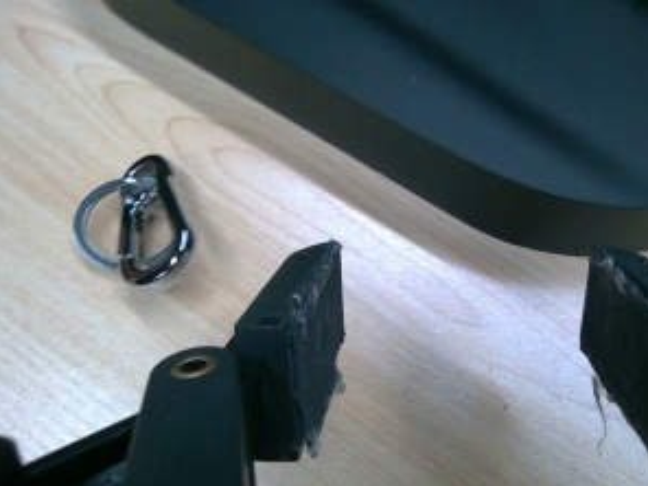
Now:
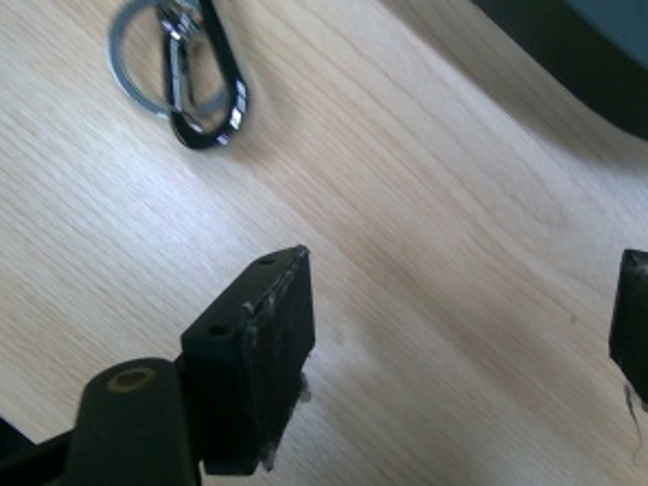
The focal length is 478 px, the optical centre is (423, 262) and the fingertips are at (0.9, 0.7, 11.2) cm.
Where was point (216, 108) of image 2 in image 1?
[161, 255]
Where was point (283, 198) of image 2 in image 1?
[219, 328]
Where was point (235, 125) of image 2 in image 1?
[175, 261]
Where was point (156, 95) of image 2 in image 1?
[110, 254]
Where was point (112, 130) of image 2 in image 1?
[64, 288]
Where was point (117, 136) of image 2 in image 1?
[67, 293]
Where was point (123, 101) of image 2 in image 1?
[79, 263]
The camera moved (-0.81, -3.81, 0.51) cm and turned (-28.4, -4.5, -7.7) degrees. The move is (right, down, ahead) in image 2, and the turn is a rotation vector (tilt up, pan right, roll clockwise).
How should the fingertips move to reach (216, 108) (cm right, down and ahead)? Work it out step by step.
Match in image 1: (161, 255)
Lens distortion: small
Without the rotation = (161, 255) rotated by (28.4, 4.5, 7.7) degrees = (192, -39)
Shift in y = -39 − 108 = -147 px
Pixels from centre = -39 − 262 = -301 px
Depth = (focal length × move down − pixels from centre × move ahead) ÷ shift = (478 × (-3.81) − (-301) × 0.51) ÷ (-147) = (-1821.18 − (-153.51)) ÷ (-147) = -1667.67 ÷ (-147) = 11.3 cm
Right of the camera = (x − centre x) × depth ÷ focal length = (216 − 423) × 11.3 ÷ 478 = -4.9 cm
Down from the camera = (y − centre y) × depth ÷ focal length = (108 − 262) × 11.3 ÷ 478 = -3.6 cm
Offset = (right, down, depth) − fingertips = (-4.9, -3.6, 11.3) − (0.9, 0.7, 11.2) = (-5.8, -4.3, 0.1) cm
Between the fingers? no
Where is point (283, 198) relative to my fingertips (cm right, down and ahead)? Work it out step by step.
Match in image 1: (219, 328)
Lens distortion: small
Without the rotation = (219, 328) rotated by (28.4, 4.5, 7.7) degrees = (259, 58)
Shift in y = 58 − 198 = -140 px
Pixels from centre = 58 − 262 = -204 px
Depth = (focal length × move down − pixels from centre × move ahead) ÷ shift = (478 × (-3.81) − (-204) × 0.51) ÷ (-140) = (-1821.18 − (-104.04)) ÷ (-140) = -1717.14 ÷ (-140) = 12.3 cm
Right of the camera = (x − centre x) × depth ÷ focal length = (283 − 423) × 12.3 ÷ 478 = -3.6 cm
Down from the camera = (y − centre y) × depth ÷ focal length = (198 − 262) × 12.3 ÷ 478 = -1.6 cm
Offset = (right, down, depth) − fingertips = (-3.6, -1.6, 12.3) − (0.9, 0.7, 11.2) = (-4.5, -2.3, 1.1) cm
Between the fingers? no
